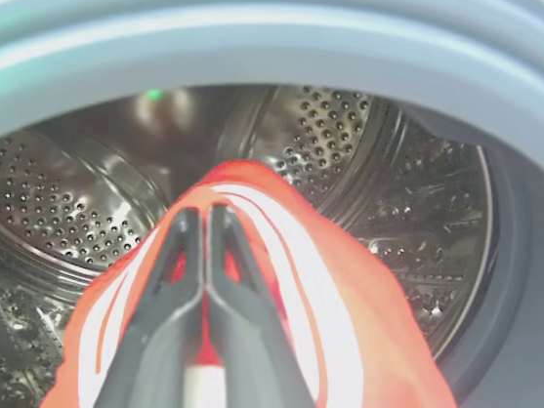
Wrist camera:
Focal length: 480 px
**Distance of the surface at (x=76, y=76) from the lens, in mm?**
approx. 97 millimetres

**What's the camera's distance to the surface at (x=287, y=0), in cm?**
approx. 10.3 centimetres

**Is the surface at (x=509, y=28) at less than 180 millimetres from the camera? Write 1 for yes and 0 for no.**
1

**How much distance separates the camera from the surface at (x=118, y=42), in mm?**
approx. 97 millimetres

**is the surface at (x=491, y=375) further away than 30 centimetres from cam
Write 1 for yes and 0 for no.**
0

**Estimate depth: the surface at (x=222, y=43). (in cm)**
approx. 10.1 centimetres

